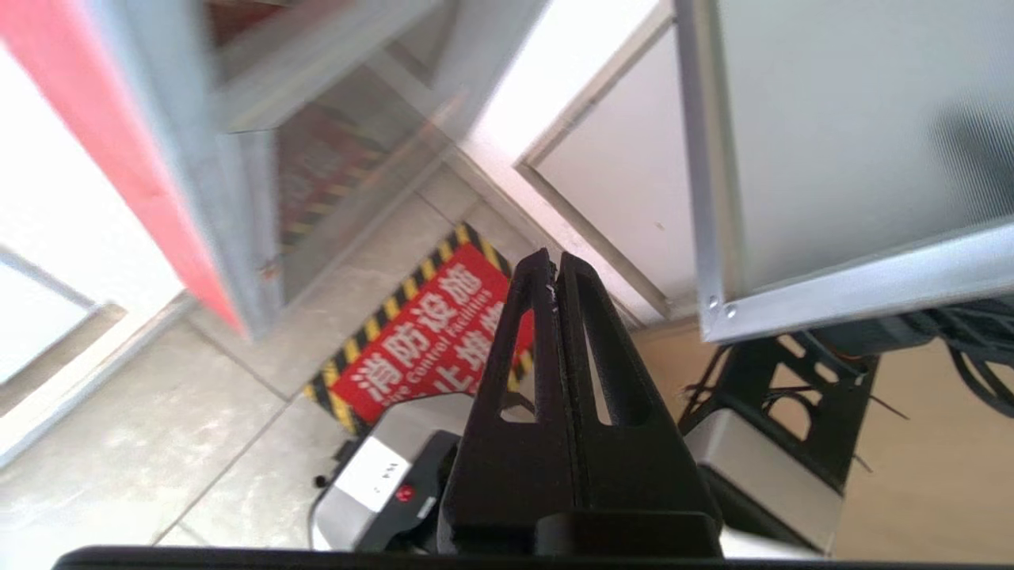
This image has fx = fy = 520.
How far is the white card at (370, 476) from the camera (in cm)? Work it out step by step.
Physical size ≈ 11.7 cm
Edge pixels: (355, 499), (390, 449)
Size in the image = sqrt((390 - 355)^2 + (499 - 449)^2) = 61 px
Distance = focal length * physical size / size in the image = 520 * 11.7 / 61 = 99.7 cm
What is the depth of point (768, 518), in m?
0.398
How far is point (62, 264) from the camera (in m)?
0.652
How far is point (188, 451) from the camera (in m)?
1.054
